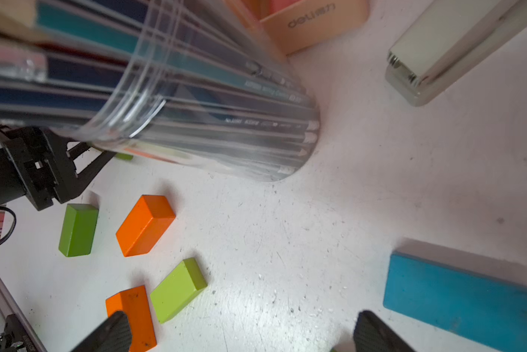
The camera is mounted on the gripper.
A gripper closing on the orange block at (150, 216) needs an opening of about 3.9 centimetres.
